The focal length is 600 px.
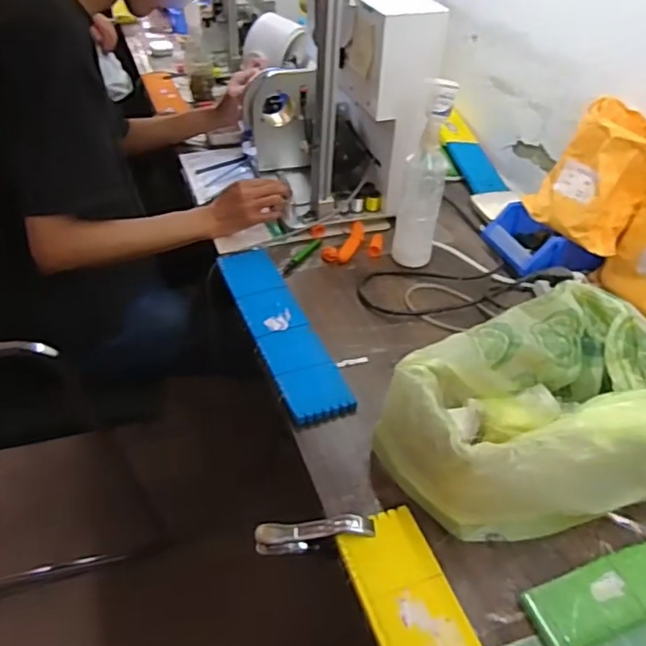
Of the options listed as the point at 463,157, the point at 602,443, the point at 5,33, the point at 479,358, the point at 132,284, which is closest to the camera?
the point at 602,443

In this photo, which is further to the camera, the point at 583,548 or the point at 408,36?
the point at 408,36

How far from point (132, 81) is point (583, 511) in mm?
1627

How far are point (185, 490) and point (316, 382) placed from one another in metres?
0.830

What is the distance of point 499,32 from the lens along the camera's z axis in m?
1.146

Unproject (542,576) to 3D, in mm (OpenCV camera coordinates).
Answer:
(208, 241, 580)

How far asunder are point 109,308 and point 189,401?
0.545 m

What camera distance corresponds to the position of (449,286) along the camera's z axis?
3.044 ft

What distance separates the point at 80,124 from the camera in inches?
33.59

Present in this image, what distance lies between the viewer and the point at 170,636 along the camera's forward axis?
1.119m

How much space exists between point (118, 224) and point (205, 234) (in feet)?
0.462

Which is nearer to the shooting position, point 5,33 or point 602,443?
point 602,443

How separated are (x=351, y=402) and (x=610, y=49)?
0.687 meters

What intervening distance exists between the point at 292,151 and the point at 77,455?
83.0cm

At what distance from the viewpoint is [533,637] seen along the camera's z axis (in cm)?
53.8

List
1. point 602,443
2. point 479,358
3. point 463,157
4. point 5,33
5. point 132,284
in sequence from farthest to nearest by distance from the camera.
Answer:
point 463,157 > point 132,284 > point 5,33 > point 479,358 > point 602,443

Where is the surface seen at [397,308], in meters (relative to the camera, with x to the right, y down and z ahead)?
(0.109, -0.022, 0.878)

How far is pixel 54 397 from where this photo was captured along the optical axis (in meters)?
0.924

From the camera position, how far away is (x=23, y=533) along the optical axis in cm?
128.4

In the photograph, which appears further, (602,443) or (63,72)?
(63,72)

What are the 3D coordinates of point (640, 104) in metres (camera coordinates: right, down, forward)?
(0.461, -0.319, 0.875)

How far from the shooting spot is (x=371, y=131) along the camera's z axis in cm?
107.4

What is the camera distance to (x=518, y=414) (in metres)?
0.636
